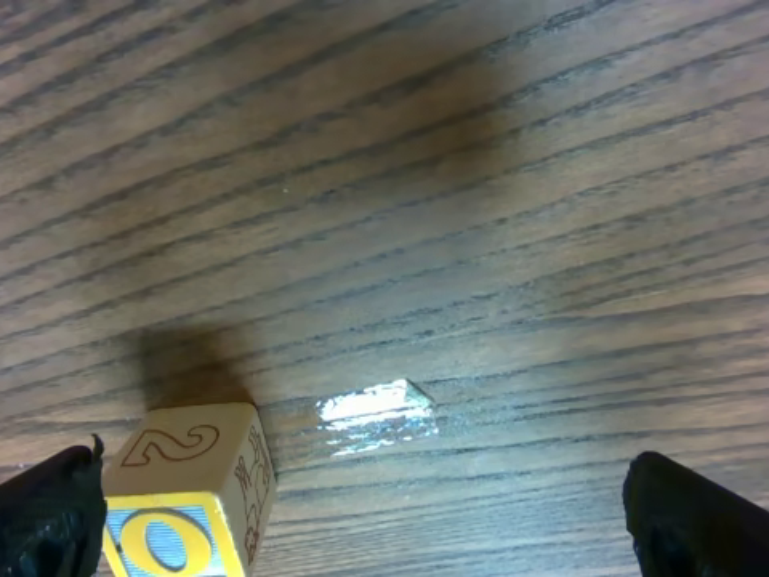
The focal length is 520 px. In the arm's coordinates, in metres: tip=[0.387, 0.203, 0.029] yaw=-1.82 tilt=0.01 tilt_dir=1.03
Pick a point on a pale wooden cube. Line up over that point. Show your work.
Pale wooden cube: at (191, 473)
Where the gripper would land: (378, 371)
Error right in the picture: about -0.039 m
Error up in the picture: about -0.011 m
Picture right, in the arm's axes = (cos(yaw), sin(yaw)) = (cos(-1.82), sin(-1.82)) = (-0.247, -0.969)
Picture up, in the arm's axes = (-sin(yaw), cos(yaw)) = (0.969, -0.247)
Move = error right * picture right + error up * picture up = -0.039 * (-0.247, -0.969) + (-0.011) * (0.969, -0.247) = (-0.001, 0.041) m
New position = tip + move = (0.387, 0.203) + (-0.001, 0.041) = (0.386, 0.244) m
Length of the move = sqrt((-0.001)^2 + 0.041^2) = 0.041 m
Lined up already (within 0.02 m)? 0.041 >= 0.02, so no
